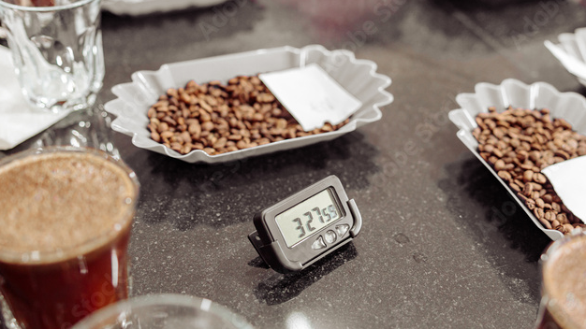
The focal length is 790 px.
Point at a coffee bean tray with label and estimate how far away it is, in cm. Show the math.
Pixel: (234, 105)
Opposite edges: (113, 121), (388, 85)
Size in pixels = sqrt((388 - 113)^2 + (121 - 85)^2) = 277 px
Actual size ≈ 19.2 cm
Distance from the camera = focal length * actual size / size in pixels = 790 * 19.2 / 277 = 54.8 cm
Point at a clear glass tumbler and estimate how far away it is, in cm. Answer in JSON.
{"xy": [53, 31], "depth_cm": 53.4}
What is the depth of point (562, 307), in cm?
35.7
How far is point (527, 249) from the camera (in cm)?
48.7
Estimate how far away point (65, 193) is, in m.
0.383
